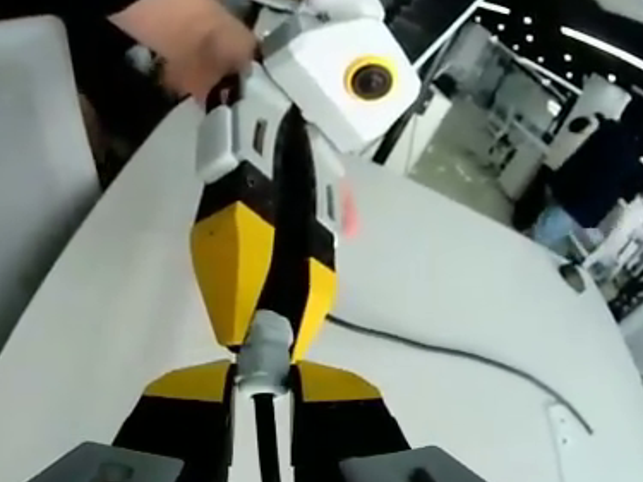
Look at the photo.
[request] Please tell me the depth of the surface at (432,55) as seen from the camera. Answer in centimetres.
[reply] 67.0
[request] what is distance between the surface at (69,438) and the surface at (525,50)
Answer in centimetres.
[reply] 618.9
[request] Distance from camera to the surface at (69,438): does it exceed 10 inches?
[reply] No.
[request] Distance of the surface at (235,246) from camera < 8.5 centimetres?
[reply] No.
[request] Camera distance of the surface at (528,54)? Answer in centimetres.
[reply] 443.5
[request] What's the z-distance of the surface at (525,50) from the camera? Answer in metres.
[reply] 4.442
